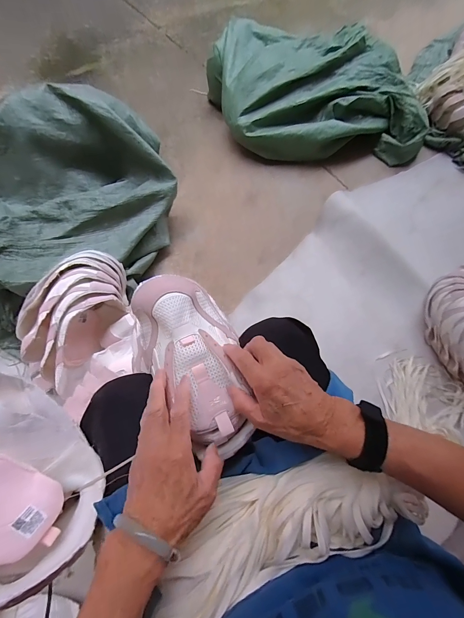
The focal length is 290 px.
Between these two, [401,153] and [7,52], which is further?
[7,52]

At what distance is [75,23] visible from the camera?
1.585 meters

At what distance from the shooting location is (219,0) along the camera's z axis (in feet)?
5.862

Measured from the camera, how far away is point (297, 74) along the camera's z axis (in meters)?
1.053

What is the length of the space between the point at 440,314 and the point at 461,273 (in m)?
0.173

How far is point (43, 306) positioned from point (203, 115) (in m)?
1.124

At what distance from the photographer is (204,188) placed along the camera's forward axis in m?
1.067

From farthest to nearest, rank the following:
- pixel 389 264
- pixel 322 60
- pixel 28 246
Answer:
pixel 322 60 > pixel 389 264 > pixel 28 246

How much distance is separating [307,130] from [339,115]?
0.220 metres

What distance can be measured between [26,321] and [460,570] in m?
0.776

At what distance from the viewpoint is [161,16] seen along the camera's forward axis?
1.700m

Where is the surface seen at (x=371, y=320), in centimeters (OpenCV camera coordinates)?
(42.7, 3.5, 89.9)

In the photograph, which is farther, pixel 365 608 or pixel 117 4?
pixel 117 4

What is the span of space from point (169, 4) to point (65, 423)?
2.316 m

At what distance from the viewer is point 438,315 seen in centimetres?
81.1

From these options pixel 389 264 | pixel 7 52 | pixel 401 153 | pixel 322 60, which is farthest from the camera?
pixel 7 52

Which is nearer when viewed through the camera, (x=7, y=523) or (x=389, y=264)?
(x=7, y=523)

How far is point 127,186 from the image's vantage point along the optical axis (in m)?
0.882

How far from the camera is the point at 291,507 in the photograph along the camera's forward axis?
1.050 ft

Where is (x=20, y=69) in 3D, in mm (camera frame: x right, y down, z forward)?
(-1078, -1225, 1497)

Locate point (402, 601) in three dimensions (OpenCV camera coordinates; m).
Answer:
(0.134, 0.230, 0.230)

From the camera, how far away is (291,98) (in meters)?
1.088

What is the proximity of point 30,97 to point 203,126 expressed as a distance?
65.2 cm
